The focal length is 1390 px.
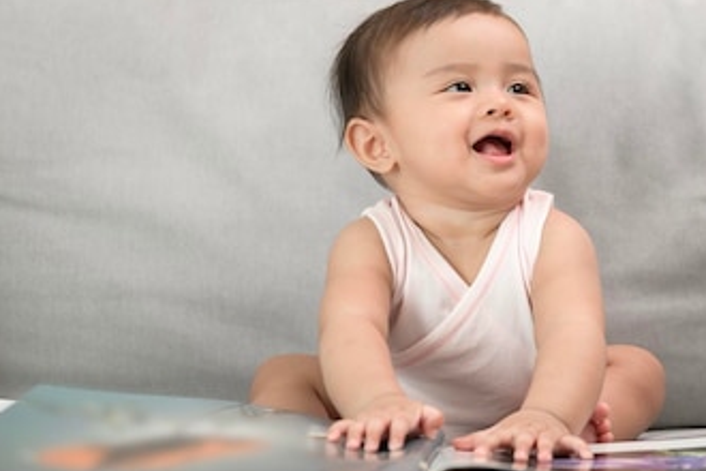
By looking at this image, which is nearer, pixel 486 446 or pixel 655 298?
pixel 486 446

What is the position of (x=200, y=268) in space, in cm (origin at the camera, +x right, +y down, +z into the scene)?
(-16, 3, 148)

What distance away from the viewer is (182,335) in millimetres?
1475

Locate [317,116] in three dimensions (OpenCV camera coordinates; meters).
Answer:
(-0.04, -0.13, 1.51)

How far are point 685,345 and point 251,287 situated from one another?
459 mm

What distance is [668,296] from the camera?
1.45m

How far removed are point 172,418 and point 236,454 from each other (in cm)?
12

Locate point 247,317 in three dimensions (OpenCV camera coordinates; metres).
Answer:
(-0.11, 0.09, 1.47)

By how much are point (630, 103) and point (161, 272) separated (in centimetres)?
53

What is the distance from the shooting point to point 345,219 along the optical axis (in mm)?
1480

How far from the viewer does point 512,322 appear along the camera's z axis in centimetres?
132

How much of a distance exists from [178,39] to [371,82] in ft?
0.96

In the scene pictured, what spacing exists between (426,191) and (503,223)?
0.27 ft

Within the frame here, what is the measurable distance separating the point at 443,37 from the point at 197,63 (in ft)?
1.15

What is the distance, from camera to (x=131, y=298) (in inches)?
58.5

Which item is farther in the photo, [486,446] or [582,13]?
[582,13]

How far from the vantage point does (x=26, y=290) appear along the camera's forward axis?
1501 mm

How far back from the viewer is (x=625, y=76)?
1.49 meters

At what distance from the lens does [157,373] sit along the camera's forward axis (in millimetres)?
1476

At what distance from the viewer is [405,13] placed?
4.45 feet
